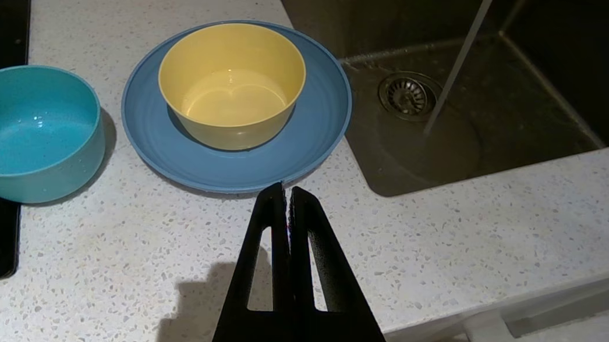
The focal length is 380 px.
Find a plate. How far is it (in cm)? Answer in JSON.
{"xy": [208, 169], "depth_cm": 33.4}
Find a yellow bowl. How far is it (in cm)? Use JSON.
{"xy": [231, 74], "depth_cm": 37.8}
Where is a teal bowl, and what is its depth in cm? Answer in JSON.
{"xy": [19, 129], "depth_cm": 34.4}
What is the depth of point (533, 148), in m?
0.588
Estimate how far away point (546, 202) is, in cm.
32.4
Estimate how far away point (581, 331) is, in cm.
98.9
